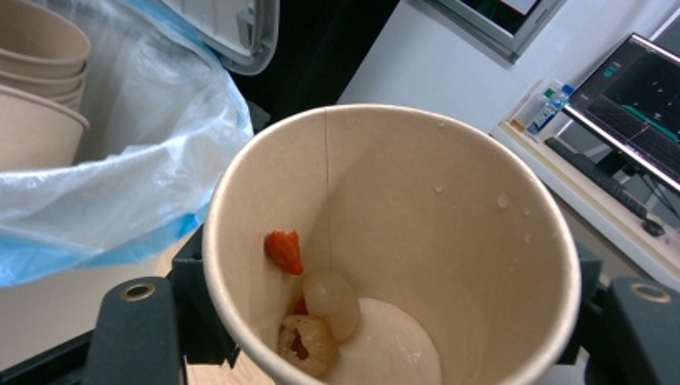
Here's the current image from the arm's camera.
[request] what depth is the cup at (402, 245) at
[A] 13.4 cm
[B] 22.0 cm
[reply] A
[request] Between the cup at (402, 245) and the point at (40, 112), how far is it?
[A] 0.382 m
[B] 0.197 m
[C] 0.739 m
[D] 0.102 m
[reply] B
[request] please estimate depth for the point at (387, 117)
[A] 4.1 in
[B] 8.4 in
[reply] A
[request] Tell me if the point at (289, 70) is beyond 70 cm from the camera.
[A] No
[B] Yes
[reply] B
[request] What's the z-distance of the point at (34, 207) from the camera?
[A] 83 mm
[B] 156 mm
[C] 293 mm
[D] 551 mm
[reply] B
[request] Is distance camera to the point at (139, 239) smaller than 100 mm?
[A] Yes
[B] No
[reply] B
